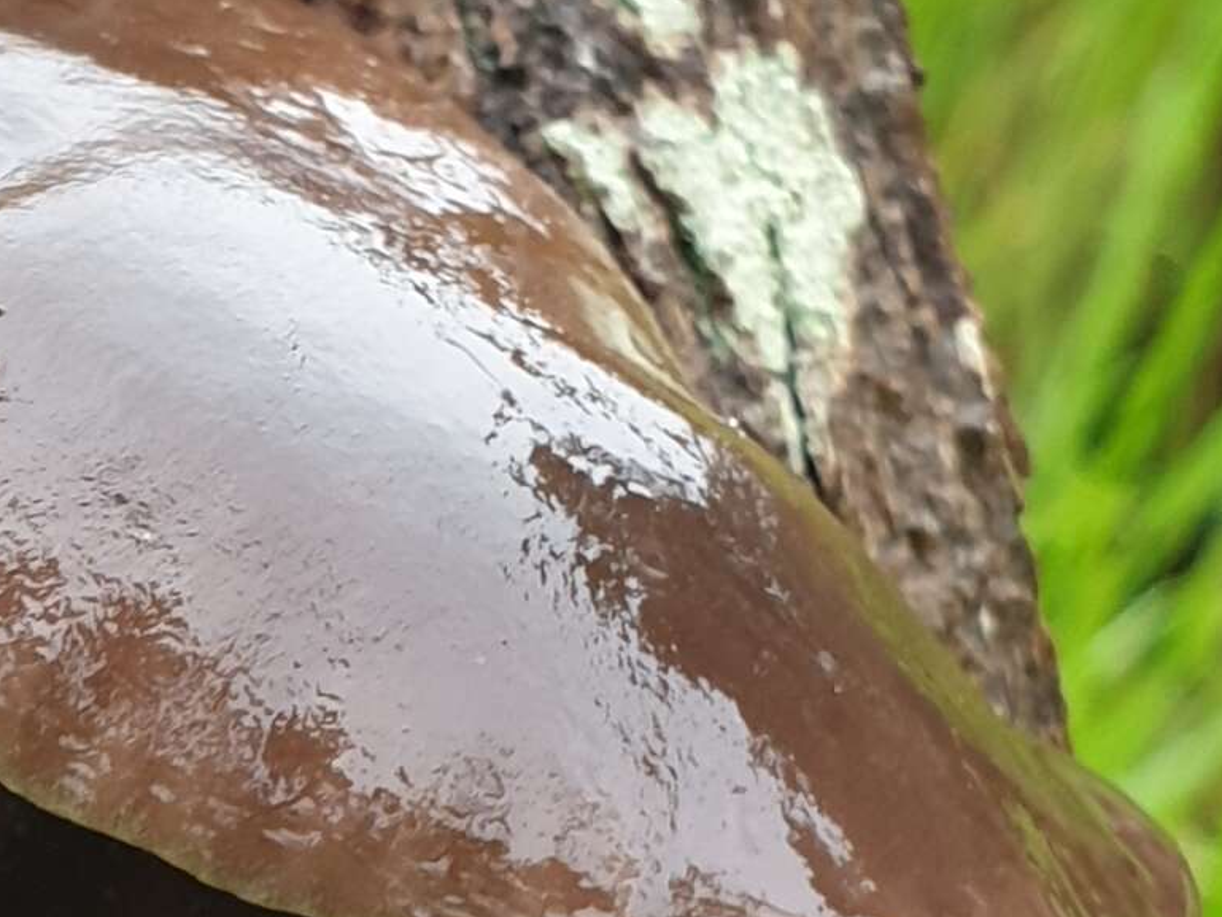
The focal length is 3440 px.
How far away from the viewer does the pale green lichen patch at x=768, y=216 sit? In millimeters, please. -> 175mm, roughly.
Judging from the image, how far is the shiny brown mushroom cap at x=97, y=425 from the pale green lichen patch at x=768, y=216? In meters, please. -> Best guess: 0.061m.
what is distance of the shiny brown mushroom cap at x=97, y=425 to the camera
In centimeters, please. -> The camera is 12.6cm from the shiny brown mushroom cap at x=97, y=425.
